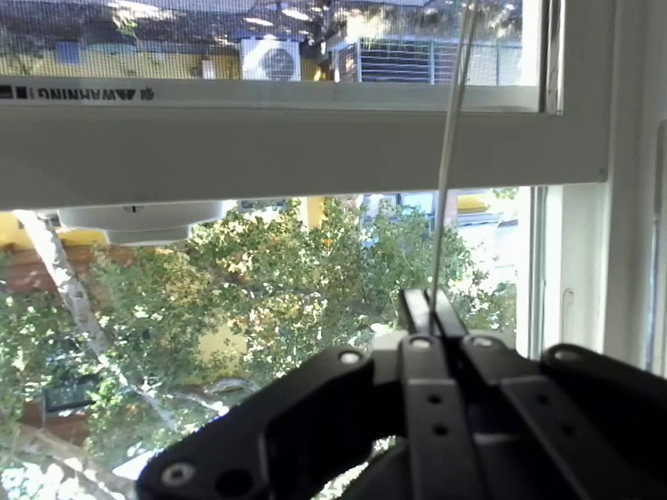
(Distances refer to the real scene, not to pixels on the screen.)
[INFO] range point column 170, row 218 to point column 422, row 295: 13.3 centimetres.
[INFO] farthest of point column 599, row 101 and point column 146, row 170: Point column 599, row 101.
[INFO] which nearer point column 422, row 295 vs point column 170, row 218: Point column 422, row 295.
[INFO] point column 38, row 165 distance from viewpoint: 20.7 centimetres.
[INFO] point column 220, row 189 distance from viewpoint: 23.1 centimetres.
[INFO] Euclidean point column 146, row 170–point column 38, row 165: 4.1 centimetres.
